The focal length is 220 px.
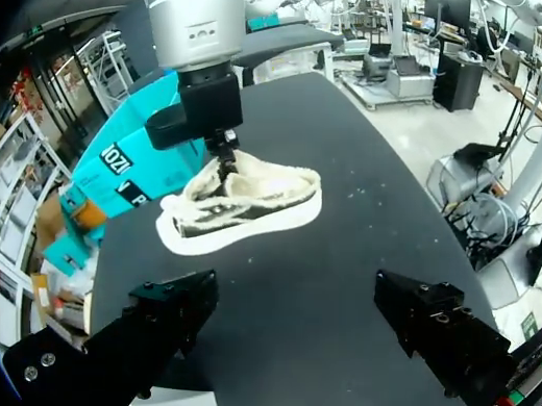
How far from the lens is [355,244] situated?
0.28 metres

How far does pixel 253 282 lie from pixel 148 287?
22.1 centimetres

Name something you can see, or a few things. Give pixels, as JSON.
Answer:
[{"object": "shoe", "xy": [241, 204]}]

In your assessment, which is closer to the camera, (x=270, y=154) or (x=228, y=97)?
(x=228, y=97)

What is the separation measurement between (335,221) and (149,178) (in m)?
0.36

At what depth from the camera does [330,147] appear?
1.319 feet

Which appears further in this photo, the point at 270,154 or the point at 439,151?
the point at 439,151

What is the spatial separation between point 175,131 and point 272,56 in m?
1.15

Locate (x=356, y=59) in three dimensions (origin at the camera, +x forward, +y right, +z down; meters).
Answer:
(2.518, 1.189, -2.083)

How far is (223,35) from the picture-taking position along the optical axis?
15.5 cm

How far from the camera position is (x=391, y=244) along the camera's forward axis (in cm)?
26.2

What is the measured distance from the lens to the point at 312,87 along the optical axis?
583 millimetres

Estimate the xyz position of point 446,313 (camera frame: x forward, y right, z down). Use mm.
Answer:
(48, 56, 38)

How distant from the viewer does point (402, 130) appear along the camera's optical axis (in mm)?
1429

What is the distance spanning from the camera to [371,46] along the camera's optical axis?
5.541ft

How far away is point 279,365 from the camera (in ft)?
0.68

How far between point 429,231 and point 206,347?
1.141 ft

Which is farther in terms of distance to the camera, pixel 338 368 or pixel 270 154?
pixel 270 154
